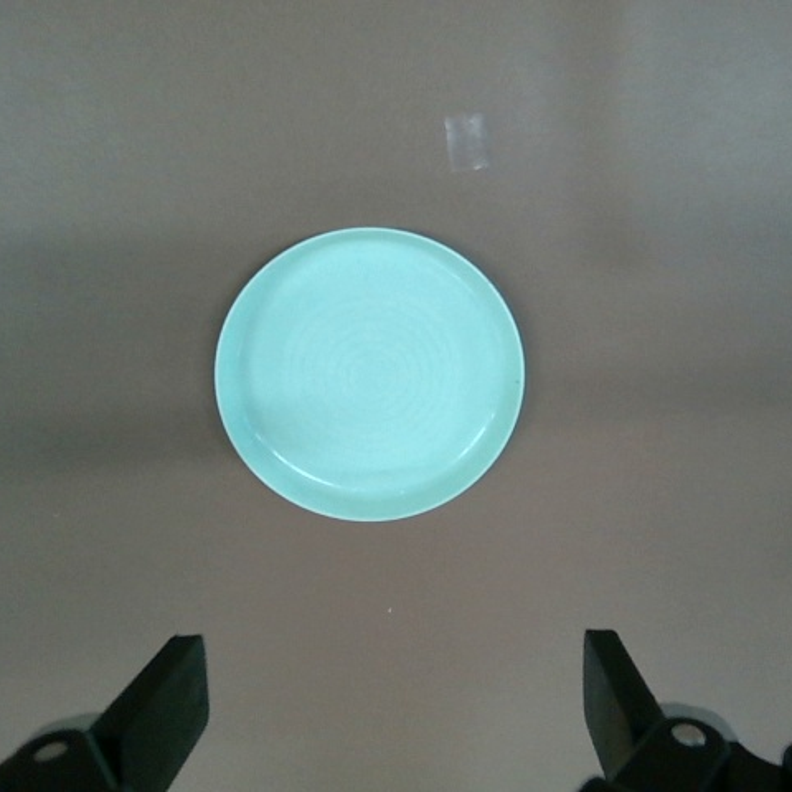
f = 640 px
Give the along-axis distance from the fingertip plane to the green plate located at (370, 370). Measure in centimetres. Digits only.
24.0
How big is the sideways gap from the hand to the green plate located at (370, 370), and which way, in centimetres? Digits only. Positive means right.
-3.3
